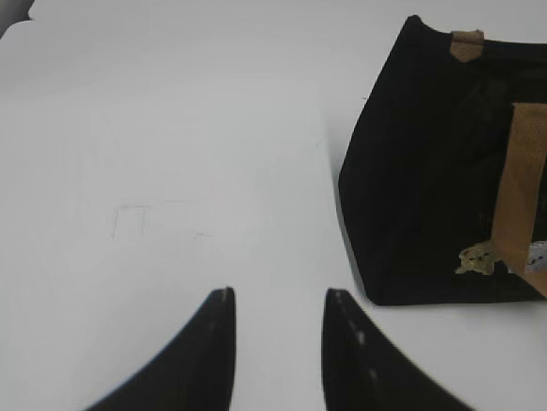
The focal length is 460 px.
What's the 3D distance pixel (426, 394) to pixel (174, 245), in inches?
15.5 in

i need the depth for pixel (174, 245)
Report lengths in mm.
448 mm

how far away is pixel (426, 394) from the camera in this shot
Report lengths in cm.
7.4 cm

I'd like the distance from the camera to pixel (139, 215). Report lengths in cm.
47.2 cm

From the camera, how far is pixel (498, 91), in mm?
291 mm

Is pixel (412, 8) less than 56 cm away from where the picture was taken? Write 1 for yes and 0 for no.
0

